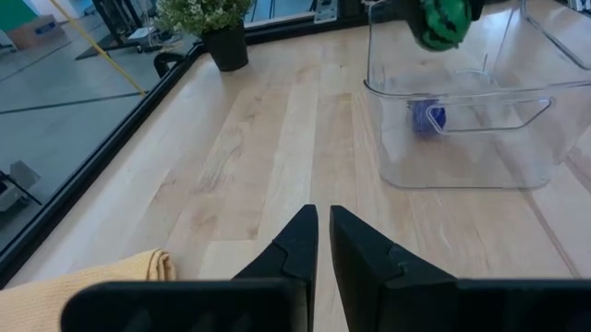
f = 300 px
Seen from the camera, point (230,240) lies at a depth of 284 mm.
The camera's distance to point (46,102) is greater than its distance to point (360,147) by 2962 mm.
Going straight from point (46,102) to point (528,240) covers 4371 mm.
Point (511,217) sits 245 mm from the camera.
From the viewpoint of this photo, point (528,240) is 228 mm away.
